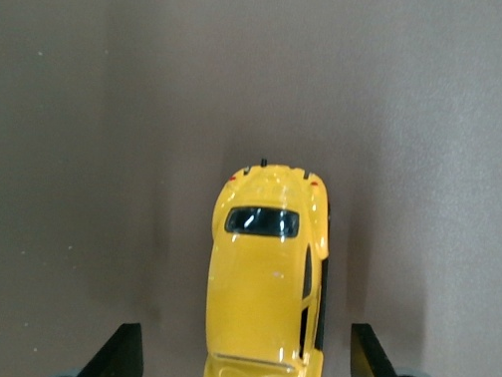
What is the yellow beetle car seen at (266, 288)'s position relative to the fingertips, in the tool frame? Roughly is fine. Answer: Using the gripper's own axes, the move from the fingertips to the yellow beetle car seen at (266, 288) is 1 cm right, 3 cm up and 3 cm back.
